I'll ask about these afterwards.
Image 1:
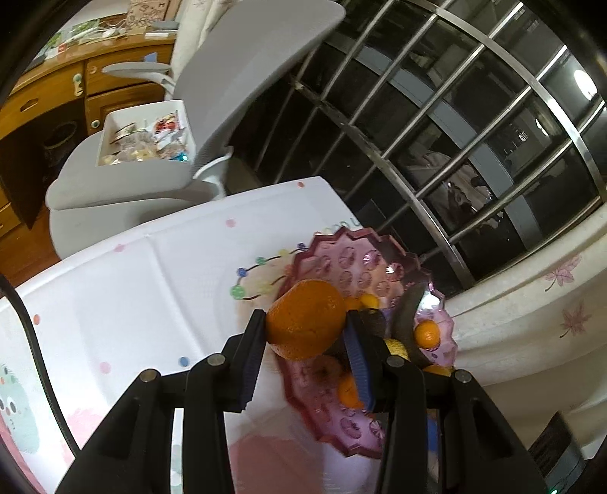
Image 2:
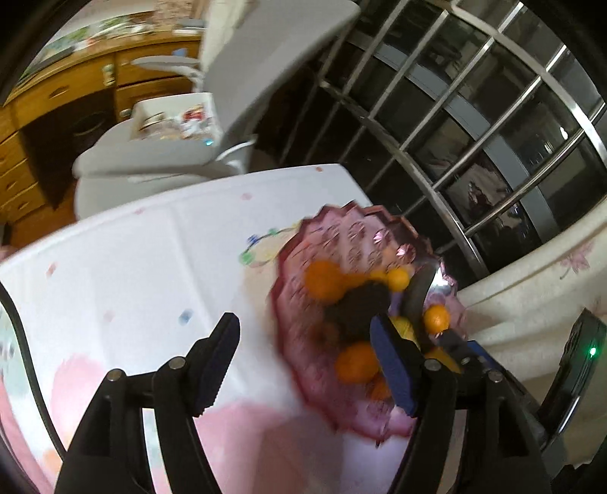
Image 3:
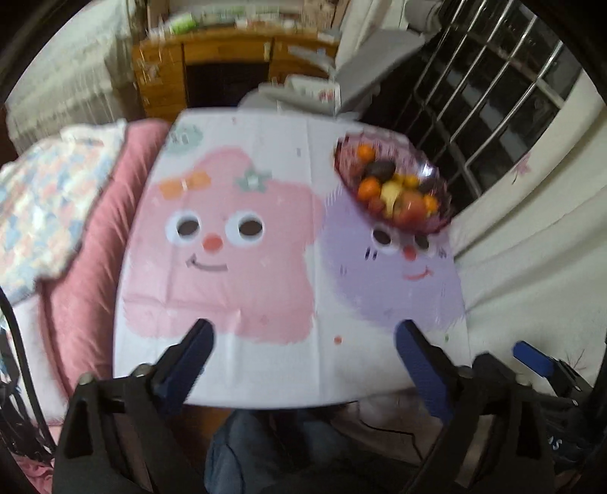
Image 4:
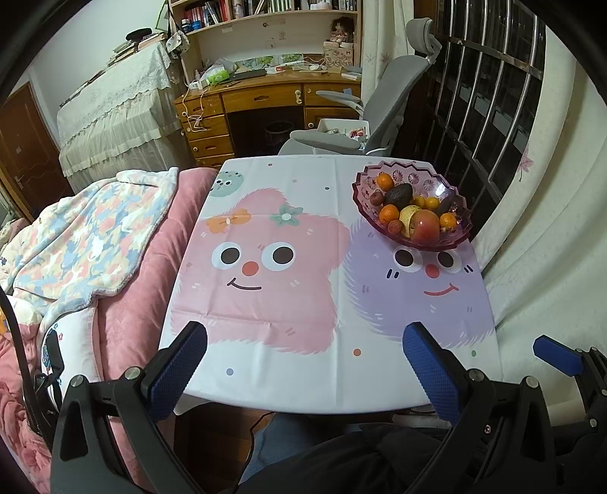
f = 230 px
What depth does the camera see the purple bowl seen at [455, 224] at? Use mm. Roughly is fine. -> About 409 millimeters.
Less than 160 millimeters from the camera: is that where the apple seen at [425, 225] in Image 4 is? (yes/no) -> No.
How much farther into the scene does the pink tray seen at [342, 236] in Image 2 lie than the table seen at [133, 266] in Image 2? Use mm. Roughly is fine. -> About 71 millimeters.
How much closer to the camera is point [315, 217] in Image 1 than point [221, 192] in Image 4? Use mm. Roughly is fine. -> 224 millimeters.
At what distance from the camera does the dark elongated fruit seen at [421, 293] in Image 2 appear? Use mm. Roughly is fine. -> About 280 millimeters.
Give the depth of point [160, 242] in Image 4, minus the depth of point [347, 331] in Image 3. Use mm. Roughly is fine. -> 328 millimeters.
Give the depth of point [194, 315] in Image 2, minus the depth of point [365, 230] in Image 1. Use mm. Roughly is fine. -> -74 millimeters.
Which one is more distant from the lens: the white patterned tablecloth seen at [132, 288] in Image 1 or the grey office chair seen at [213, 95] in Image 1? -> The grey office chair.
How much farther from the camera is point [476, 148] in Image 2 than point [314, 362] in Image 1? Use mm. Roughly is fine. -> 105 millimeters.
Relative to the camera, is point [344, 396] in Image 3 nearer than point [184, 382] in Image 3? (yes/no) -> No.
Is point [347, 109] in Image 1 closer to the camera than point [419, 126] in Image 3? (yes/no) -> Yes.
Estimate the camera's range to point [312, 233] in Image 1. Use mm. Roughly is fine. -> About 349 millimeters.
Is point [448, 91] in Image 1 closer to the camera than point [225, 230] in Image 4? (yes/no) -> Yes.
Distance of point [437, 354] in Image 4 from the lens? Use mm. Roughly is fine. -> About 81 millimeters.
